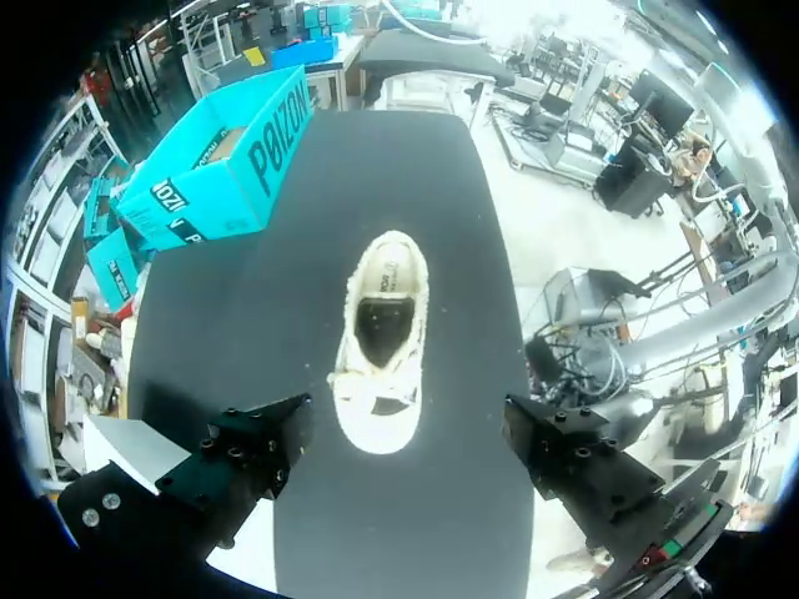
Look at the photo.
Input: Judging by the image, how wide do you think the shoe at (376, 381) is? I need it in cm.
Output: Close to 7.6 cm.
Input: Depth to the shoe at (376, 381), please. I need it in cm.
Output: Estimated at 23.4 cm.
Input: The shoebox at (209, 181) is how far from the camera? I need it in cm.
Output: Roughly 24.7 cm.
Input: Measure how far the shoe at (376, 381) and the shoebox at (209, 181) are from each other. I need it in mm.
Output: Best guess: 334 mm.
